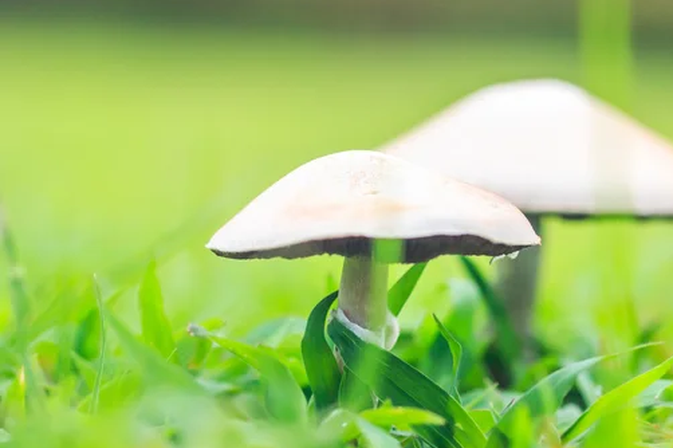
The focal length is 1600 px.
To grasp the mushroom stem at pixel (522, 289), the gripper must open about 10 mm.
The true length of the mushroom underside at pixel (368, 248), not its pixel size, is 57 mm.
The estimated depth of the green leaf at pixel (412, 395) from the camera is 292 mm.
